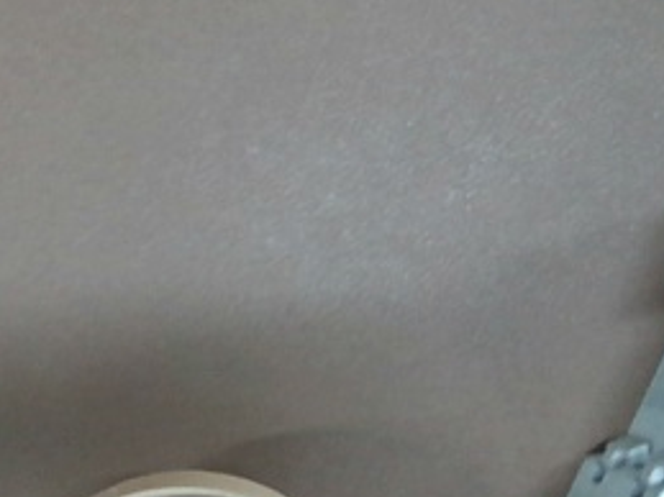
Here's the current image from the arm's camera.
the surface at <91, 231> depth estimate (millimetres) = 187
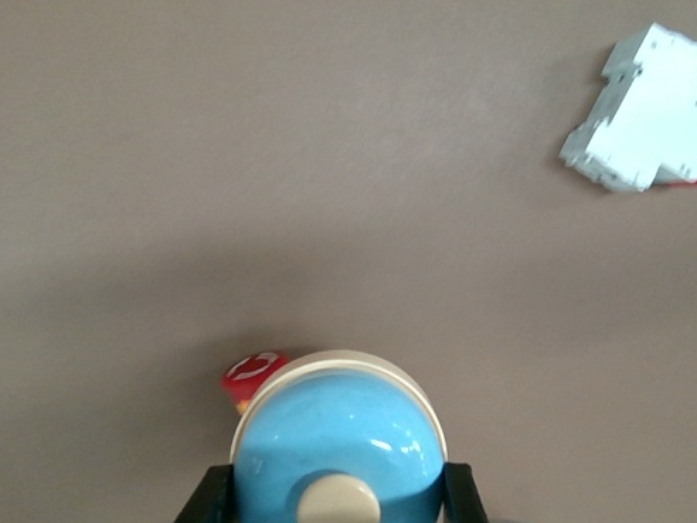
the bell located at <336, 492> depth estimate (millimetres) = 126
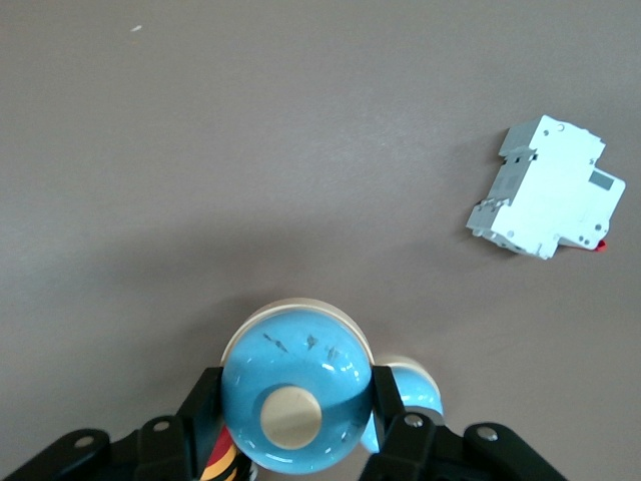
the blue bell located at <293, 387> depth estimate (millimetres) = 128
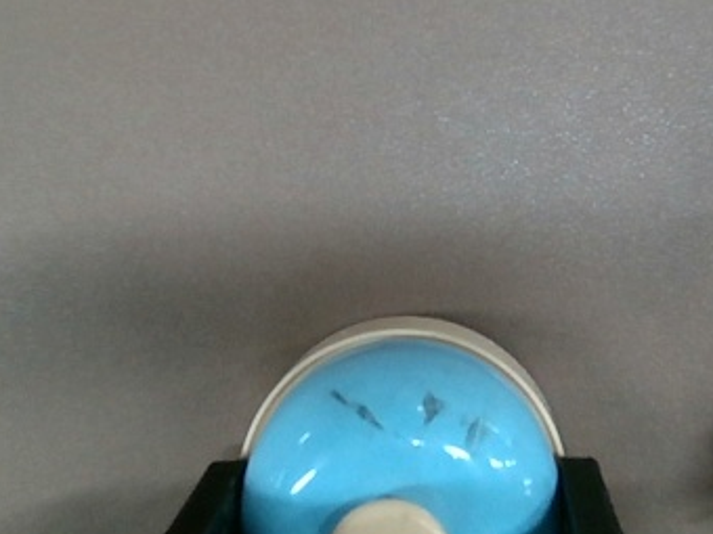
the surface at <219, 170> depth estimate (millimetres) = 171
